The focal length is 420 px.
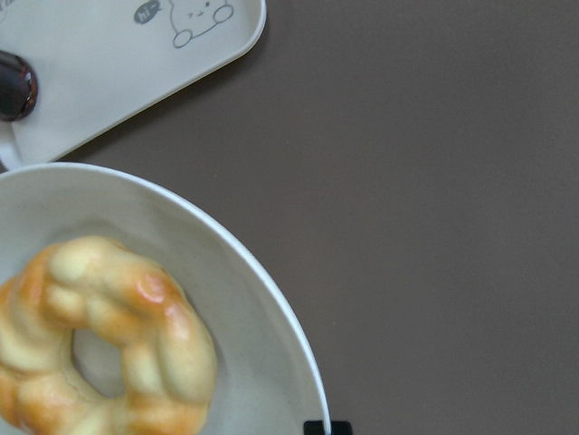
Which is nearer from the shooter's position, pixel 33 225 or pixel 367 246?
pixel 33 225

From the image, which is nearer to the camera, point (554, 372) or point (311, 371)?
point (311, 371)

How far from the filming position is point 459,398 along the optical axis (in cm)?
29.3

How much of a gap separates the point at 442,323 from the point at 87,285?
0.235 m

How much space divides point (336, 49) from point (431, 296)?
194 mm

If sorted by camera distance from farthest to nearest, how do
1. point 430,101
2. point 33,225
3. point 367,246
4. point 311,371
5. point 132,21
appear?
1. point 132,21
2. point 367,246
3. point 430,101
4. point 33,225
5. point 311,371

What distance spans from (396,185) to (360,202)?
29mm

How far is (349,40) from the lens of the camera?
0.308 meters

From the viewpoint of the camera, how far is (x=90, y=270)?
17.1 cm

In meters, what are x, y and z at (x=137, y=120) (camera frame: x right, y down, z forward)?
(-0.140, -0.087, 0.381)

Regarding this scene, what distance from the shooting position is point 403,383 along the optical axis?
1.013ft

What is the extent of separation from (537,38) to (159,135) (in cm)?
29.6

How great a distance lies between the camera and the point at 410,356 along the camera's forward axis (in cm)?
30.7

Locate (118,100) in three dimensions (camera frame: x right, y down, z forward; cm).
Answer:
(-15.6, -10.5, 37.8)

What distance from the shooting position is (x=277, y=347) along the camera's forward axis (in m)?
0.174

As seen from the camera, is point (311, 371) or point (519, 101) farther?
point (519, 101)

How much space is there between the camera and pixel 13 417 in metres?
0.181

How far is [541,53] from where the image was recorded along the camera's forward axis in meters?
0.263

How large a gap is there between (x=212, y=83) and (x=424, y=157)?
183mm

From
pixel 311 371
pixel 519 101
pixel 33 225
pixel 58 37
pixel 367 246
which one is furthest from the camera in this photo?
pixel 58 37

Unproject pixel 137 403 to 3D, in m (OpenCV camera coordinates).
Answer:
(-0.062, 0.076, 0.169)

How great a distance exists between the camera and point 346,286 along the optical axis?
32.0 centimetres

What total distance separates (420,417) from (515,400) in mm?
65
